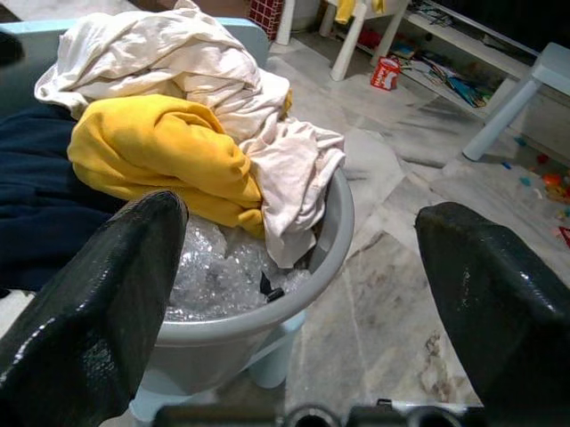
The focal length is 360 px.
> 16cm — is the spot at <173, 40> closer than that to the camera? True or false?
False
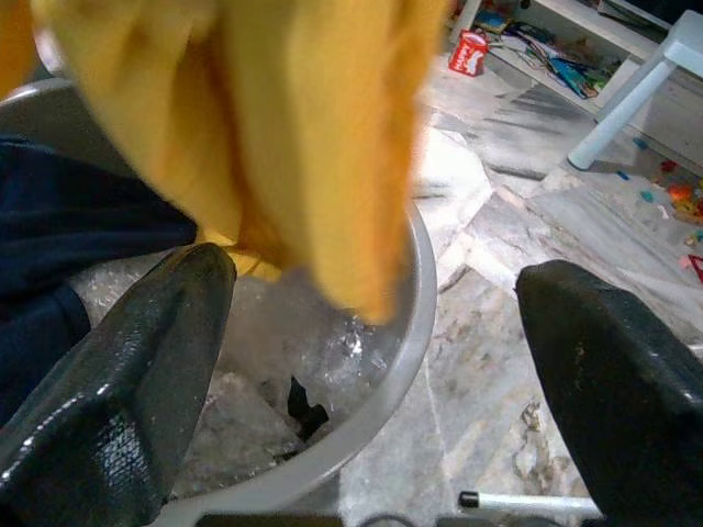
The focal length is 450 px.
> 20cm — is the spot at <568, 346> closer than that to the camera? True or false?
True
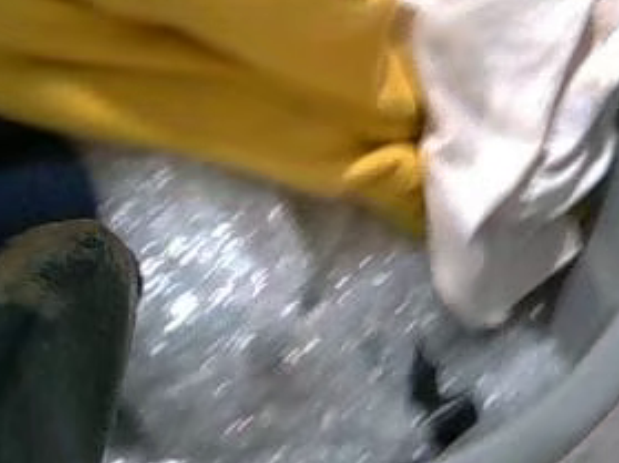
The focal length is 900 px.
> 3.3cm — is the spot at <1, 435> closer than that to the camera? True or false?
False
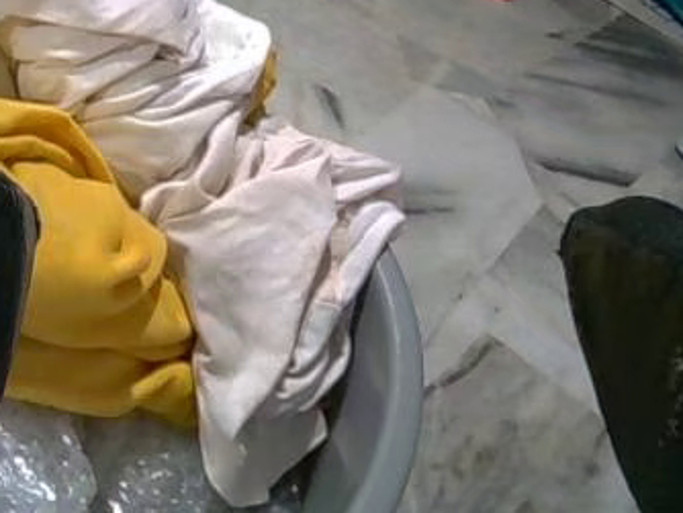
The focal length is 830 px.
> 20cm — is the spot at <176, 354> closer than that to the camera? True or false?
False
